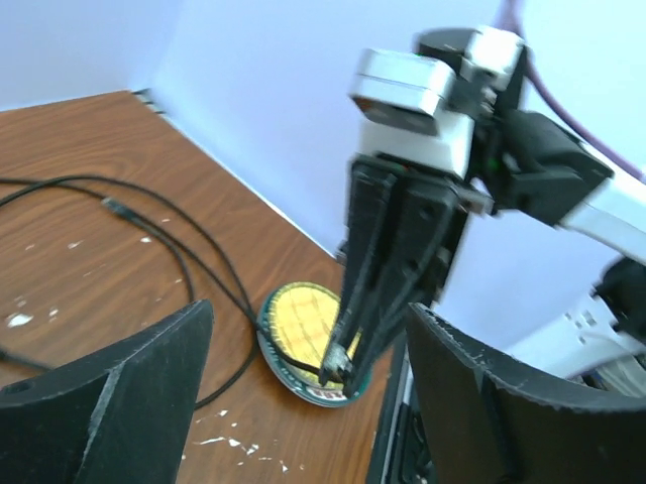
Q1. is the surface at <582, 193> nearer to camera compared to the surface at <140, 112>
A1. Yes.

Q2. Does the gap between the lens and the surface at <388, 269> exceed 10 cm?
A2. Yes.

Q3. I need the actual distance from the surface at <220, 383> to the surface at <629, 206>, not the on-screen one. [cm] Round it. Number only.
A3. 46

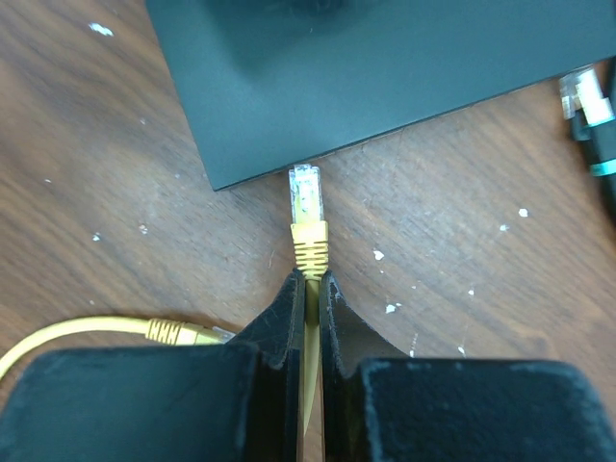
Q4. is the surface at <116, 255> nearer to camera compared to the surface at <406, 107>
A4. No.

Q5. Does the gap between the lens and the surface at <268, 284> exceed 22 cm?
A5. No.

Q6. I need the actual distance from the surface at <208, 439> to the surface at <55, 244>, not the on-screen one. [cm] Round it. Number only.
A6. 18

